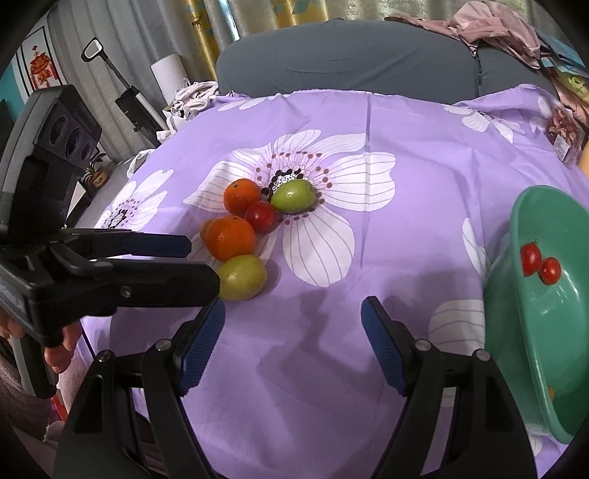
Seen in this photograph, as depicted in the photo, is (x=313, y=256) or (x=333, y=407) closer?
(x=333, y=407)

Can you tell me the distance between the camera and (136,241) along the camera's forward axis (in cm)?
14.7

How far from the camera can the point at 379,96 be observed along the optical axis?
0.408 meters

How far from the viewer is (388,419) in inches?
3.78

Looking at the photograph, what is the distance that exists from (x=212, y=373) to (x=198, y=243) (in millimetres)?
137

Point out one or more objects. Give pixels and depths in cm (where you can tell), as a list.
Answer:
- green bowl [515, 331]
- grey sofa [350, 55]: 41.4 cm

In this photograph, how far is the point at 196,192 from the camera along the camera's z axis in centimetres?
24.8

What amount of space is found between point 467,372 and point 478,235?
17.1 centimetres

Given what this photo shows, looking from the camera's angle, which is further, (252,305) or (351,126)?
(351,126)

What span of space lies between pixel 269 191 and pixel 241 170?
51 mm

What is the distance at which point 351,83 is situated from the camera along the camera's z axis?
1.522 feet

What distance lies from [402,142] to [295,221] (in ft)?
0.656

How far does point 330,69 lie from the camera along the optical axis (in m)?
0.459

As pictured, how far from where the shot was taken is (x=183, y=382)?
60 mm

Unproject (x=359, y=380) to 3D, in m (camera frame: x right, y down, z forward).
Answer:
(0.041, 0.089, 0.121)

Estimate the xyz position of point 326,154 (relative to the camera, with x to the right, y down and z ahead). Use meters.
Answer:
(0.034, -0.098, 0.243)

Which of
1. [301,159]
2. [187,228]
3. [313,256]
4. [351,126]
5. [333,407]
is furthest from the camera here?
[351,126]

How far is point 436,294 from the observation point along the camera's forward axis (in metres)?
0.129
